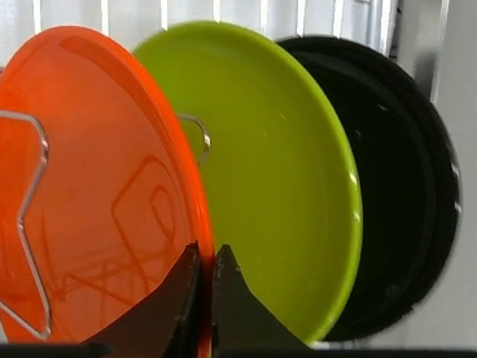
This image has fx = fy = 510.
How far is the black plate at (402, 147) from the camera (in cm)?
22.5
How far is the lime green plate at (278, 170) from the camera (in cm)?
19.5
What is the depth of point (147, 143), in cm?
16.3
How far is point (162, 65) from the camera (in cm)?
21.9
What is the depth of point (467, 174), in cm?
39.4
